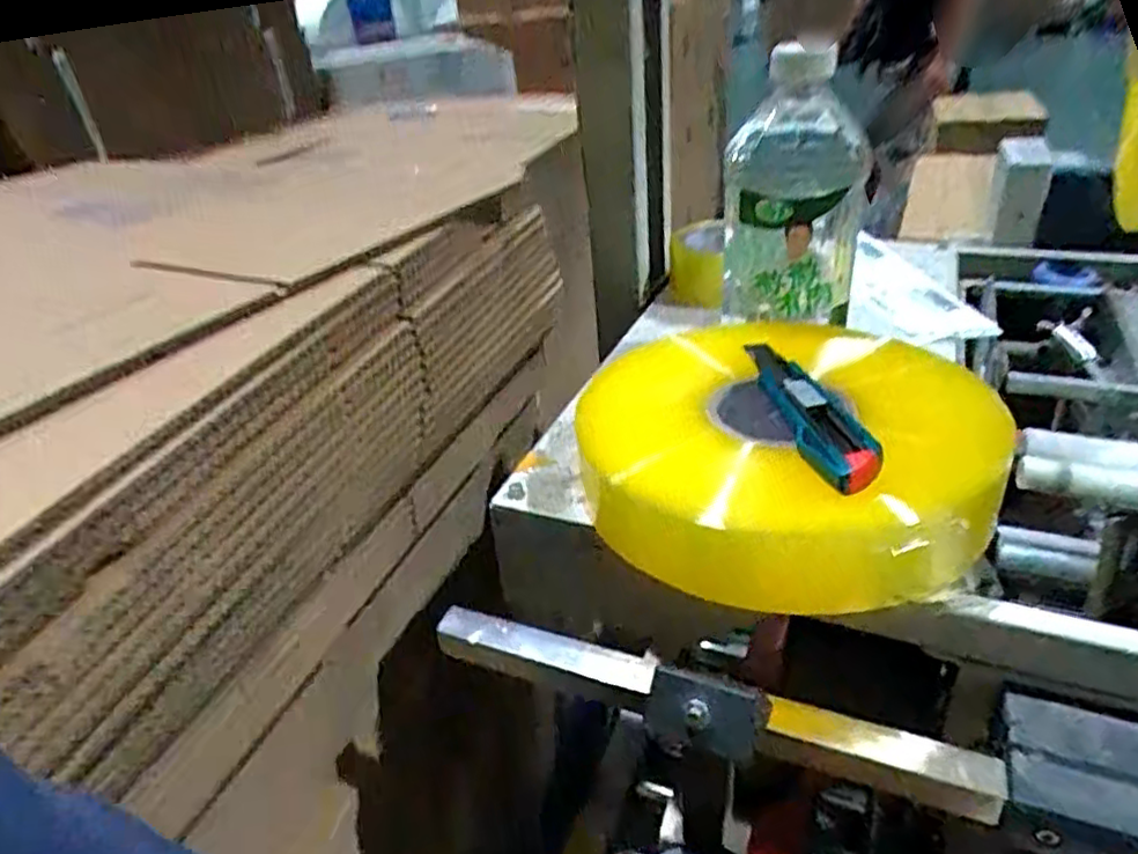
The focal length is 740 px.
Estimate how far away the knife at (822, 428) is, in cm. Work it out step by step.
Opposite edges: (747, 344), (868, 485)
Real size parallel to the image plane ≈ 10.9 cm
Apparent size = √((868 - 747)² + (485 - 344)²) = 186 px
Distance from the camera = focal length · real size / apparent size = 740 · 10.9 / 186 = 43.4 cm
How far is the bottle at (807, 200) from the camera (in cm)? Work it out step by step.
Opposite edges: (807, 39), (788, 320)
Real size parallel to the image plane ≈ 19.9 cm
Apparent size = √((807 - 788)² + (320 - 39)²) = 282 px
Distance from the camera = focal length · real size / apparent size = 740 · 19.9 / 282 = 52.2 cm
